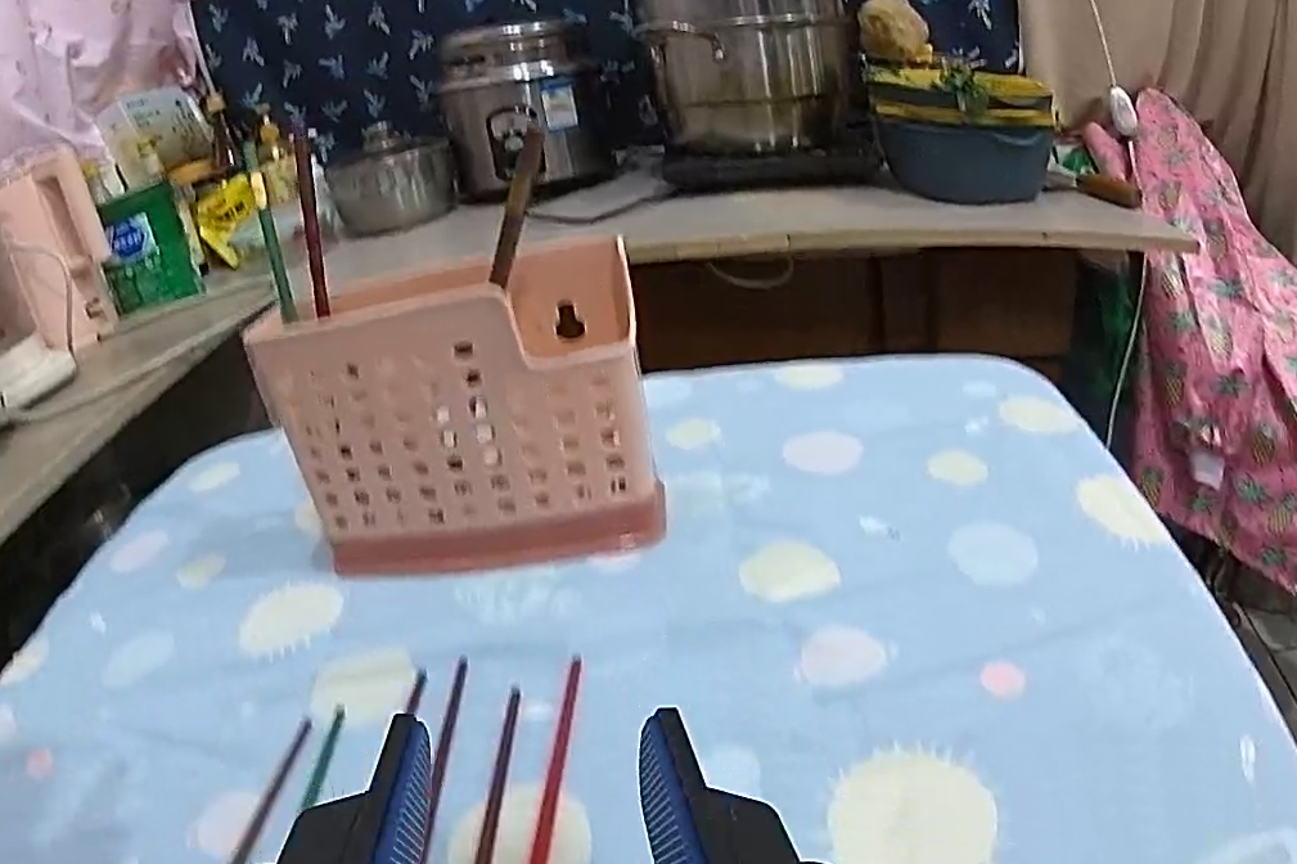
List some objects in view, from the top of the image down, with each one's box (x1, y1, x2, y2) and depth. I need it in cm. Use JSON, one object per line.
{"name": "small metal pot", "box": [438, 18, 612, 198], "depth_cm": 95.1}
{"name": "blue plastic basin", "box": [878, 120, 1054, 204], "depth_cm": 72.3}
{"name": "dark brown chopstick", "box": [490, 121, 546, 289], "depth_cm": 30.0}
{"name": "small metal pot", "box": [325, 123, 456, 237], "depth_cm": 101.7}
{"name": "pink plastic utensil holder", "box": [244, 235, 666, 575], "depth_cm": 37.4}

